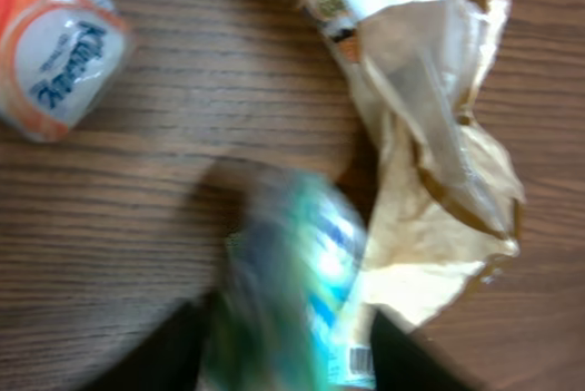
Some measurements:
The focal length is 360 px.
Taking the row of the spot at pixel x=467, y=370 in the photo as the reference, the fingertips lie above it.
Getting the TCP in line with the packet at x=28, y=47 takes 7.6 centimetres left and 6.4 centimetres up.
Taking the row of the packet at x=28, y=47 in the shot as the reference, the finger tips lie below it.
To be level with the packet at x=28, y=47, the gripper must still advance 4.5 centimetres.
